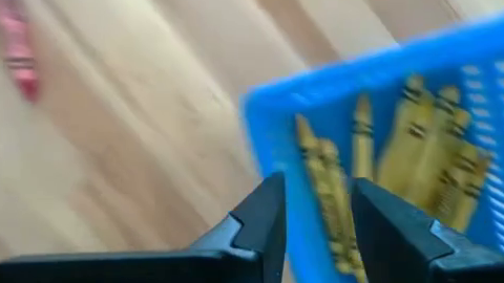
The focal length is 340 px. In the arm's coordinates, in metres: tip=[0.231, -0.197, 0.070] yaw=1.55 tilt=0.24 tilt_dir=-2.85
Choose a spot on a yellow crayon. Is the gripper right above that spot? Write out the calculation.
Yellow crayon: at (308, 142)
Going straight down, the gripper lands at: (325, 150)
Gap right in the image ≈ -0.009 m
Gap up in the image ≈ 0.005 m
Image right, in the arm's axes = (cos(yaw), sin(yaw)) = (cos(1.55), sin(1.55)) = (0.021, 1.000)
Image up, in the arm's axes = (-sin(yaw), cos(yaw)) = (-1.000, 0.021)
Move = gap right · image right + gap up · image up = -0.009 · (0.021, 1.000) + 0.005 · (-1.000, 0.021) = (-0.005, -0.009) m
Target = tip + move = (0.231, -0.197) + (-0.005, -0.009) = (0.226, -0.206) m
Length of the move = √((-0.005)² + (-0.009)²) = 0.010 m
Lined up (within 0.02 m)? 0.010 < 0.02, so yes
